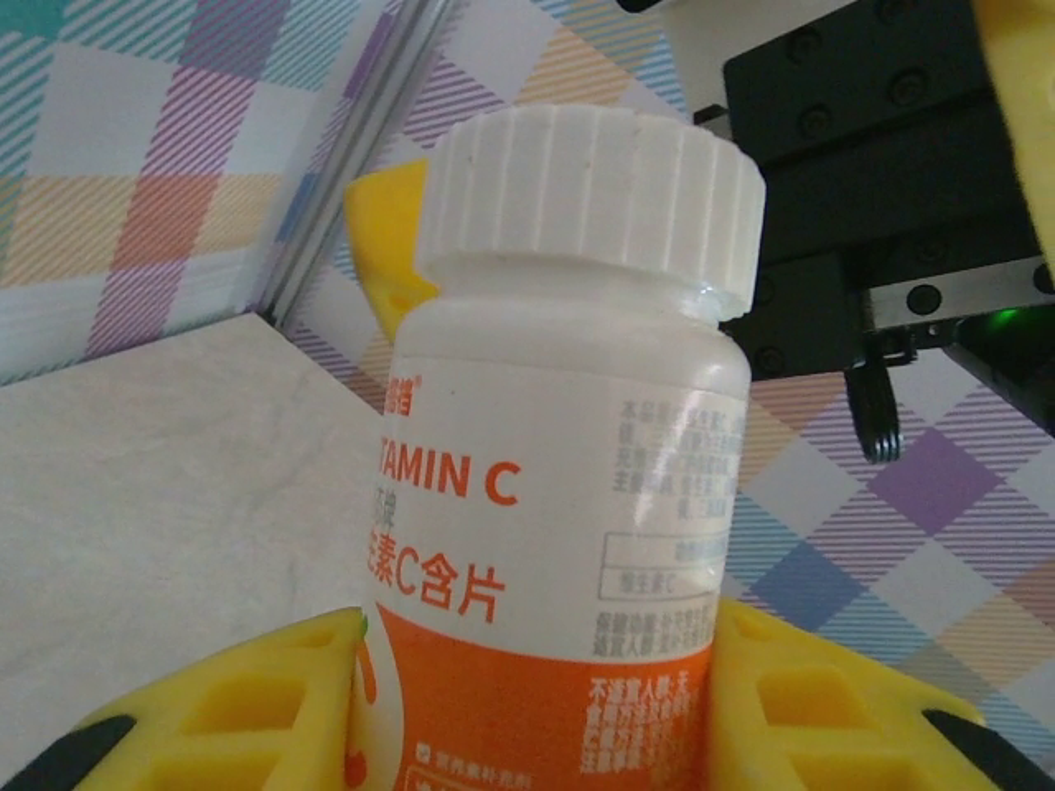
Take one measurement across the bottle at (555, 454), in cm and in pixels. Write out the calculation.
Physical size ~ 4.3 cm
Edges: (383, 440), (738, 469)
Size in the image = sqrt((738 - 383)**2 + (469 - 440)**2) = 356 px
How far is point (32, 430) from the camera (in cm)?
46.0
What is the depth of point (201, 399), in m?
0.58
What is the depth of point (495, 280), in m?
0.07
